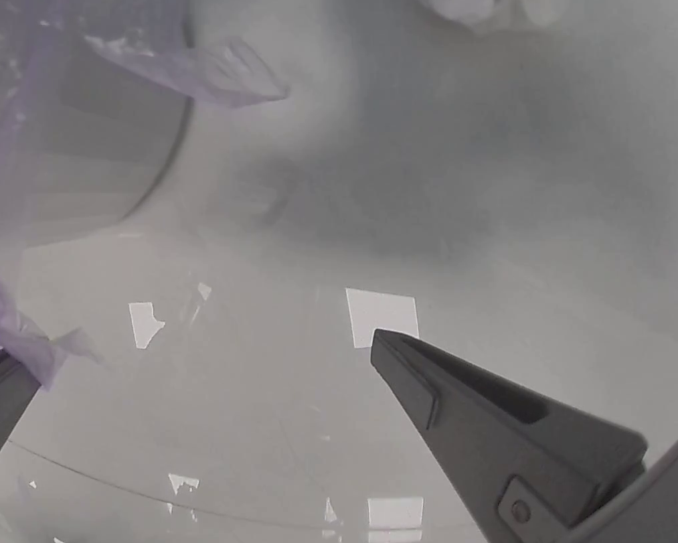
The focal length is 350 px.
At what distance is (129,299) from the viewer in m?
0.182

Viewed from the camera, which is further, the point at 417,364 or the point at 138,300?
the point at 138,300

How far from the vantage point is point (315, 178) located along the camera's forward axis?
0.156 metres

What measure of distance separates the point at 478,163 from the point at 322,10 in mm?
102

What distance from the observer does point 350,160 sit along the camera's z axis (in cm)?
15.3

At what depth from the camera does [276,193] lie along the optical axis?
0.160 metres

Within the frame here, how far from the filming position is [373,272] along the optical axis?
6.38 inches

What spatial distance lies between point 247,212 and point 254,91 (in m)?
0.061

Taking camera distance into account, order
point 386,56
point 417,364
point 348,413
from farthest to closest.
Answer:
point 348,413, point 386,56, point 417,364

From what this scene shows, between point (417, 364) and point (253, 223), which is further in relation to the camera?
point (253, 223)

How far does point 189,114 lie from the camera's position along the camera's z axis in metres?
0.156

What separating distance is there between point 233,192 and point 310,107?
56 millimetres

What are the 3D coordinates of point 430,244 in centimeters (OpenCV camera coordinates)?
(4.0, -1.1, 15.7)

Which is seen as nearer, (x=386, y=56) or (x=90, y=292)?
(x=386, y=56)

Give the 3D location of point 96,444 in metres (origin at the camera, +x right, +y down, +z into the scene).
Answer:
(-0.163, 0.141, 0.210)

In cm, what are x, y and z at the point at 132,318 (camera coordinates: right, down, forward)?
(-11.8, 3.4, 18.4)

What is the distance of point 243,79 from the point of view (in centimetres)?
15.0

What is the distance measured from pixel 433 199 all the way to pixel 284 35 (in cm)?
10.5

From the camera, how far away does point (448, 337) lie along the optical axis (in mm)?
164

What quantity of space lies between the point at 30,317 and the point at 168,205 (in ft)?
0.540

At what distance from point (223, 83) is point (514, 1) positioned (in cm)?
13.9

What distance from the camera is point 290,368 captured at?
17.6cm

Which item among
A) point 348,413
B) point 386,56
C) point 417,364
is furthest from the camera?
point 348,413
